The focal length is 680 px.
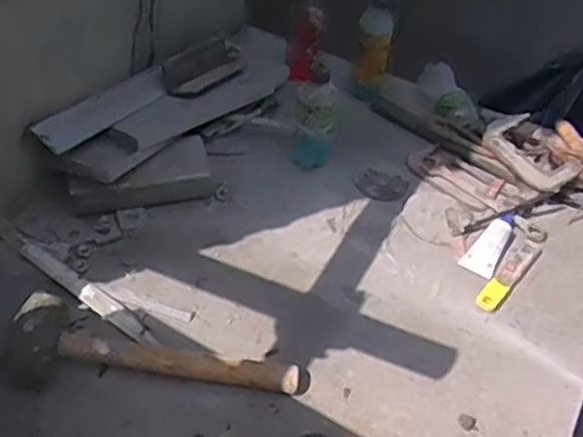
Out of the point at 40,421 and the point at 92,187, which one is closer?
the point at 40,421

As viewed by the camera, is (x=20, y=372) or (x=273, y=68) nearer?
(x=20, y=372)

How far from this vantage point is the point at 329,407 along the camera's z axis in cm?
80.2

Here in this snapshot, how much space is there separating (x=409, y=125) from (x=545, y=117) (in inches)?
9.50

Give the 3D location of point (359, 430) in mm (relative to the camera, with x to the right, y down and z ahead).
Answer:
(77, 242, 785)

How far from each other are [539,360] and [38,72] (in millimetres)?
742

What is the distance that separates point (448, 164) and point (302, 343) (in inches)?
16.26

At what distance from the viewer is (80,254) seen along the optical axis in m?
0.91

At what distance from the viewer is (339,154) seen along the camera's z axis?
3.584 ft

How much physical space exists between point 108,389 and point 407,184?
554 mm

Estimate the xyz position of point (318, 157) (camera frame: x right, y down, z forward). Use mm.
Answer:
(42, -96, 1078)

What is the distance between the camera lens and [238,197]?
102.4cm

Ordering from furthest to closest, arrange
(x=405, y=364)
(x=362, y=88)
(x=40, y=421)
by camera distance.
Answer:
(x=362, y=88) → (x=405, y=364) → (x=40, y=421)

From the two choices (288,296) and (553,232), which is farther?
(553,232)

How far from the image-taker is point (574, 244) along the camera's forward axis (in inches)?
40.46

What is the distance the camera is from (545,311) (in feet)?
3.05

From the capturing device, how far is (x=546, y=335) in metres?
0.90

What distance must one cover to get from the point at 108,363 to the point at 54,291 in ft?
0.48

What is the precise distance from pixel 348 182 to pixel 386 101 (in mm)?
204

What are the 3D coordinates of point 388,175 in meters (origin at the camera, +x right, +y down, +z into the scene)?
(0.151, -0.067, 1.078)

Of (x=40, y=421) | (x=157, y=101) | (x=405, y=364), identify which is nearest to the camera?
(x=40, y=421)

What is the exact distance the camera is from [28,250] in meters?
0.90

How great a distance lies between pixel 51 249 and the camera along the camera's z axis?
90.8 cm
